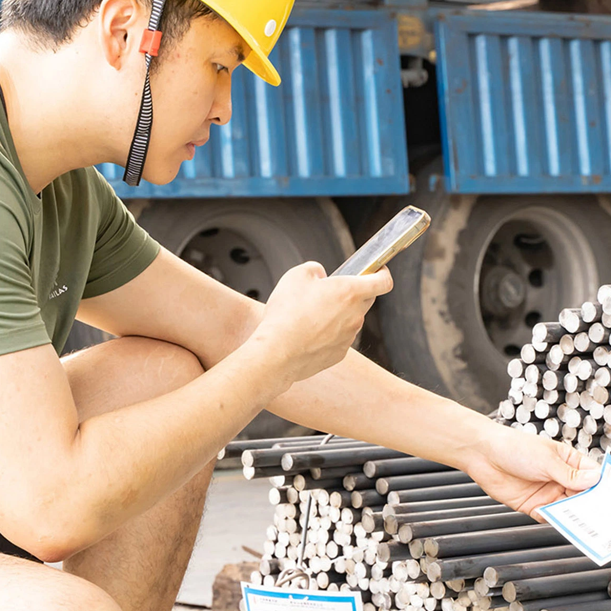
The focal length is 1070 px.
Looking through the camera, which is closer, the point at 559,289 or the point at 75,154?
the point at 75,154

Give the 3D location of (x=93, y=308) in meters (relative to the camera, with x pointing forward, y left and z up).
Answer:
(2.32, 0.46, -0.01)

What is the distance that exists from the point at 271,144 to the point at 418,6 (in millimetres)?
1217

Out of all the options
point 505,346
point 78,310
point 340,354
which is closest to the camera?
point 340,354

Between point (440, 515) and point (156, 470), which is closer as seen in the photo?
point (156, 470)

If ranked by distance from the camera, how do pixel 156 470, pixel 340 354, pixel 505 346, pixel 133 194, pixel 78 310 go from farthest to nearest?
pixel 505 346 > pixel 133 194 > pixel 78 310 > pixel 340 354 > pixel 156 470

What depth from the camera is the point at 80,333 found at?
17.4 ft

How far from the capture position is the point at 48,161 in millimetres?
1875

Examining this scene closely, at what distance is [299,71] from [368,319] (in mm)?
1400

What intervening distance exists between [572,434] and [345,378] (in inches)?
22.5

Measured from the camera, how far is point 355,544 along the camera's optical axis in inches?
109

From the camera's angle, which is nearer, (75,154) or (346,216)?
(75,154)

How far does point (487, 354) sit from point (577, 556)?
3.61 m

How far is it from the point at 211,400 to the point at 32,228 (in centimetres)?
45

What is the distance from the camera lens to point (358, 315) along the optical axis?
6.29 ft

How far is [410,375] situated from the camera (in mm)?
5821

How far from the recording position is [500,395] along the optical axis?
585 centimetres

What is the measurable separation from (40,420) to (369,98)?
4.47 meters

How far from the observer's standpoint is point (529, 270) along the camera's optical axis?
6382 millimetres

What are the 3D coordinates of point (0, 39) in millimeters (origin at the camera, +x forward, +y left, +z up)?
(1883, 537, 469)

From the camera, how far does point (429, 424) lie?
7.47 feet

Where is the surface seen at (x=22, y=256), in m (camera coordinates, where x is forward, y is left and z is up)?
(1.68, 0.45, 0.08)

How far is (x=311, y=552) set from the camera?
2.90 metres
